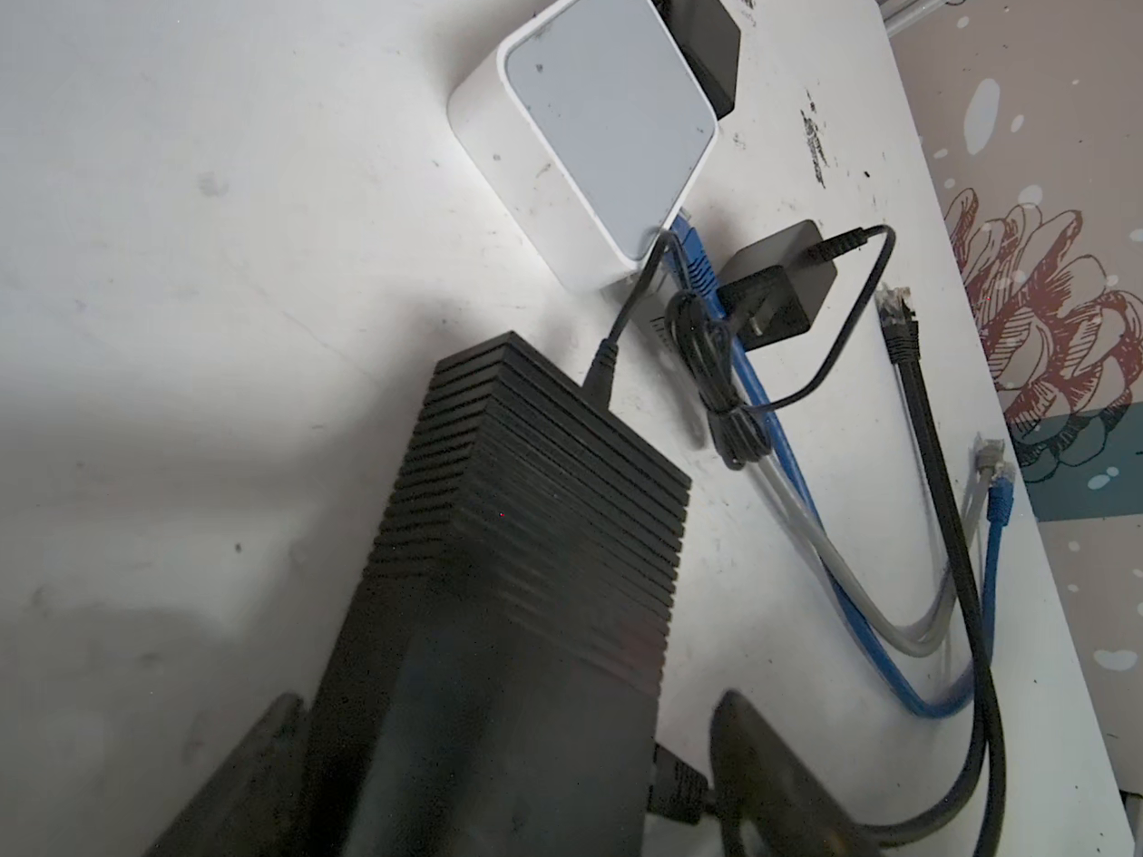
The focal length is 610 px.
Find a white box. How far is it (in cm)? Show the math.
Location: (582, 121)
Edge pixels: (522, 24), (667, 227)
Size in pixels = sqrt((667 - 522)**2 + (227 - 24)**2) = 249 px
Real size ~ 6.8 cm
Depth = focal length * real size / size in pixels = 610 * 6.8 / 249 = 16.7 cm
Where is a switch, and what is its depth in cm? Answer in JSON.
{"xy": [537, 500], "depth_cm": 12.0}
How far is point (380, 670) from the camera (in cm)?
9.7
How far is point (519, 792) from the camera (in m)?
0.102
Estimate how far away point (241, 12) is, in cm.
13.3
